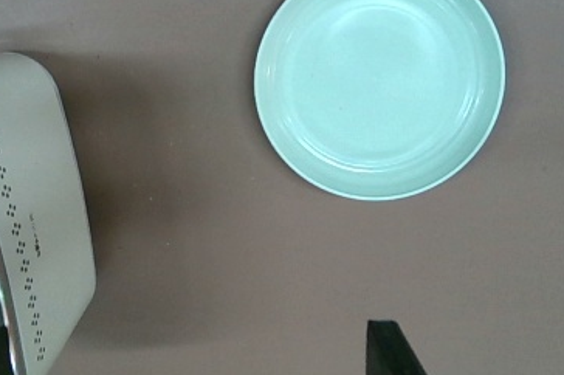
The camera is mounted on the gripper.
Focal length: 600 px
If you cut the picture in two and binned the half with the toaster, which half, right or left, did you bin? Format: JSON -> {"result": "left"}
Seen from the wrist camera, should the robot steer its gripper left or right to retreat from the toaster? Format: JSON -> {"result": "right"}
Is the strip of image to the left of the pale green plate at (378, 76) wider than the strip to its right? Format: JSON -> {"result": "yes"}
